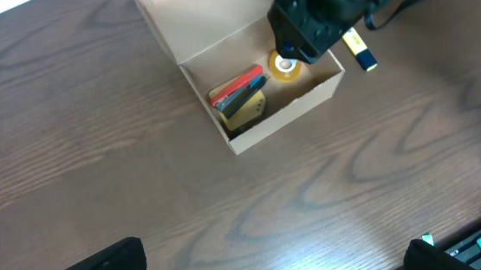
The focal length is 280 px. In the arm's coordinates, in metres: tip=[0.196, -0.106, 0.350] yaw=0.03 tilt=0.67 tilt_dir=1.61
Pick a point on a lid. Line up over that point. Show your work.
Lid: pixel (195, 21)
Going straight down, the gripper lands at: (270, 222)
Offset right in the image ≈ -0.115 m
Offset up in the image ≈ 0.290 m
Image right, in the arm's axes = (cos(yaw), sin(yaw)) = (cos(0.03), sin(0.03)) = (1.000, 0.030)
Image up, in the arm's axes = (-sin(yaw), cos(yaw)) = (-0.030, 1.000)
Move = offset right × image right + offset up × image up = -0.115 × (1.000, 0.030) + 0.290 × (-0.030, 1.000) = (-0.124, 0.287) m
Goal = tip + move = (0.196, -0.106) + (-0.124, 0.287) = (0.072, 0.181) m
Distance to move = √((-0.124)² + 0.287²) = 0.313 m
Lined up to begin with (within 0.02 m)? 0.313 ≥ 0.02, so no
